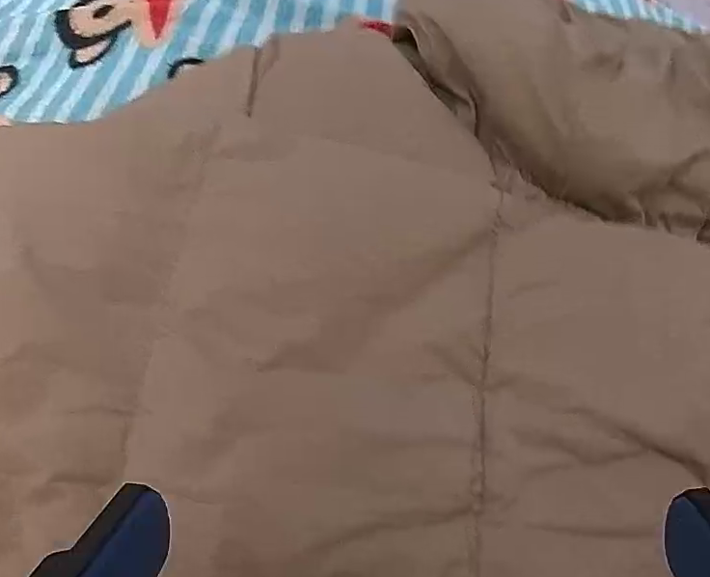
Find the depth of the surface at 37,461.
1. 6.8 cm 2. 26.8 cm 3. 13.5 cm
3
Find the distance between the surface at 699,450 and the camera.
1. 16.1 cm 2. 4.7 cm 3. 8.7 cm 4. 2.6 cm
1
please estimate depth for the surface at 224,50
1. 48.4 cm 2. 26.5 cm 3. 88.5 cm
2
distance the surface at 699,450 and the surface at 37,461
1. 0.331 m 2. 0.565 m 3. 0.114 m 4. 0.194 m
4
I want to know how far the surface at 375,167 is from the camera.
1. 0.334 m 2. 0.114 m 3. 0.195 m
3
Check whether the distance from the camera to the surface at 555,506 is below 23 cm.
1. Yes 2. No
1
